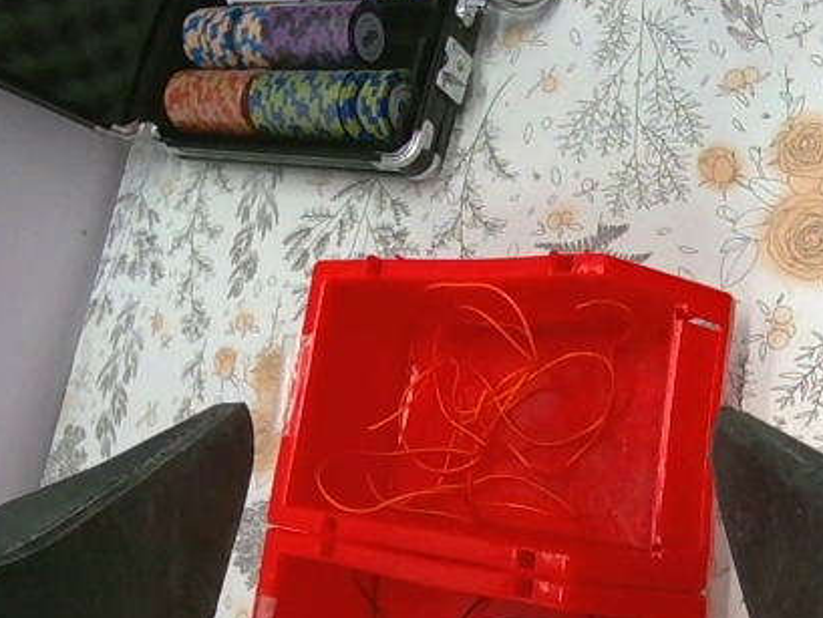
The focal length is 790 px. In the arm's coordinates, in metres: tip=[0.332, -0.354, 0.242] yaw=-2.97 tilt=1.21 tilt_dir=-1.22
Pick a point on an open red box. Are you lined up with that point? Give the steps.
Open red box: pixel (314, 425)
Going straight down, the gripper lands at: (686, 499)
Gap right in the image ≈ -0.155 m
Gap up in the image ≈ 0.035 m
Image right, in the arm's axes = (cos(yaw), sin(yaw)) = (cos(-2.97), sin(-2.97)) = (-0.985, -0.171)
Image up, in the arm's axes = (-sin(yaw), cos(yaw)) = (0.171, -0.985)
Move = gap right · image right + gap up · image up = -0.155 · (-0.985, -0.171) + 0.035 · (0.171, -0.985) = (0.159, -0.008) m
Goal = tip + move = (0.332, -0.354) + (0.159, -0.008) = (0.491, -0.362) m
Distance to move = √(0.159² + (-0.008)²) = 0.159 m
Lined up (within 0.02 m)? 0.159 ≥ 0.02, so no
